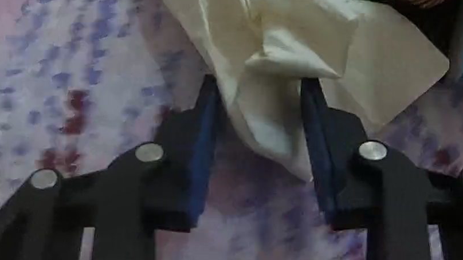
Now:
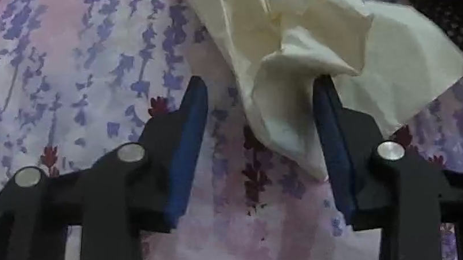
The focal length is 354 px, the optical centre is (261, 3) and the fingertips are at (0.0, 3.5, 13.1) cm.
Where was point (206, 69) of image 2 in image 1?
[125, 64]
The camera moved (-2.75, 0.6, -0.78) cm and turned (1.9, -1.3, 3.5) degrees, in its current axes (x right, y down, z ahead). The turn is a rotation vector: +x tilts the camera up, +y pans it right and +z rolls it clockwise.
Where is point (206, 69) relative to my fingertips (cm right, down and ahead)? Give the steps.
Same point in image 1: (125, 64)
Lens distortion: too large to triangulate
Depth by eye: about 14.0 cm
Right of the camera = (x - centre x) * depth / focal length = (206 - 261) * 14.0 / 354 = -2.2 cm
Down from the camera = (y - centre y) * depth / focal length = (69 - 3) * 14.0 / 354 = 2.6 cm
From the fingertips = (right, down, depth) - fingertips = (-2.2, 2.6, 14.0) - (0.0, 3.5, 13.1) = (-2.2, -0.9, 0.9) cm
Would the fingertips close on that exact spot? maybe
